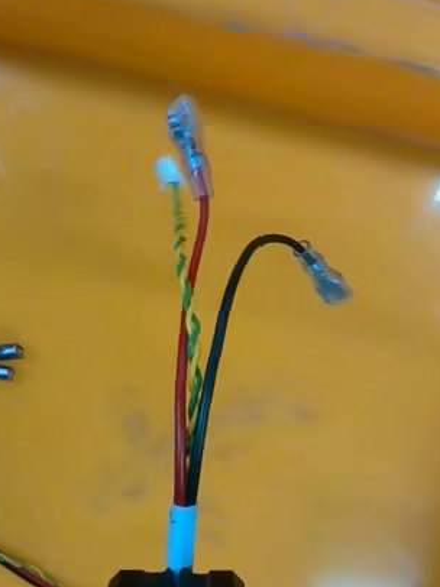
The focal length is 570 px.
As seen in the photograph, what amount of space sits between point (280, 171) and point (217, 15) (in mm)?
78

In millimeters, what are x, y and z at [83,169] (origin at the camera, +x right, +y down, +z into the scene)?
(-50, -45, 208)

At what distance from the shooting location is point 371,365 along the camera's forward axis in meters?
0.227

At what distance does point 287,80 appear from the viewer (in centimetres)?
17.7

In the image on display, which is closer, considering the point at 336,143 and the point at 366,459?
the point at 336,143

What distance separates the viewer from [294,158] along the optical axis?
213mm

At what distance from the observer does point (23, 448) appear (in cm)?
22.2

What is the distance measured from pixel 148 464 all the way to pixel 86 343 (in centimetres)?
5.6

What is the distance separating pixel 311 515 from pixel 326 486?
0.014 metres

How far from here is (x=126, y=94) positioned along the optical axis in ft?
0.673

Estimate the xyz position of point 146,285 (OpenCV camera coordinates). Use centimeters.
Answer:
(-2.8, -0.3, 21.6)

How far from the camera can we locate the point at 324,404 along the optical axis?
22.8 cm

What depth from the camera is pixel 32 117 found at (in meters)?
0.204

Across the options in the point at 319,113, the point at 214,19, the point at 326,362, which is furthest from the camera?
the point at 326,362

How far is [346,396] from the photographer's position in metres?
0.228

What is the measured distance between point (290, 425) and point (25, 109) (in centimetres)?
15.7

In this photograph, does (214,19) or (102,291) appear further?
(102,291)
